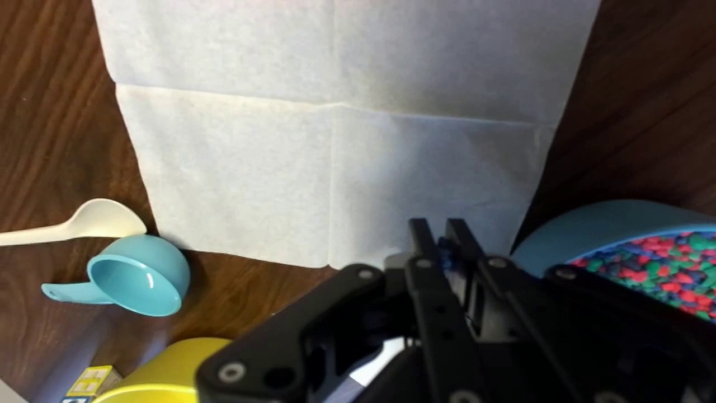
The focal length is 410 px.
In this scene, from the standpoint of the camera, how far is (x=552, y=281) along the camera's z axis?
0.387ft

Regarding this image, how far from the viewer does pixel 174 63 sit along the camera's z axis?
0.708 ft

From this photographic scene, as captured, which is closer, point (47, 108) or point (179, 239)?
point (47, 108)

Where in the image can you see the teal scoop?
[140, 273]

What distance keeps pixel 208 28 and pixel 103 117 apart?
0.09 m

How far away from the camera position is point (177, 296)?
10.41 inches

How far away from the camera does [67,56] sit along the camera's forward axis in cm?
21.8

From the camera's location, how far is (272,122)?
0.754 ft

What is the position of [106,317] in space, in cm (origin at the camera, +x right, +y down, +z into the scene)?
(-21.2, 9.5, 34.1)

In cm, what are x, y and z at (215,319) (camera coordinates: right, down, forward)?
(-11.7, 9.4, 33.2)

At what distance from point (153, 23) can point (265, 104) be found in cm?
6.6

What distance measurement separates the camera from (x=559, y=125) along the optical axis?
0.22 metres

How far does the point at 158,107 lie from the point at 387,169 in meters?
0.13

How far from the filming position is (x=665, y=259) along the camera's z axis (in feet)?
0.69

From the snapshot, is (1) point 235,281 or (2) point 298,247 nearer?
(2) point 298,247

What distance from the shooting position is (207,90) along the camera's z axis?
22.3cm

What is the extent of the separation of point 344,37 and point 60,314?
33.2 cm

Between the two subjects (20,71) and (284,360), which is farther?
(20,71)
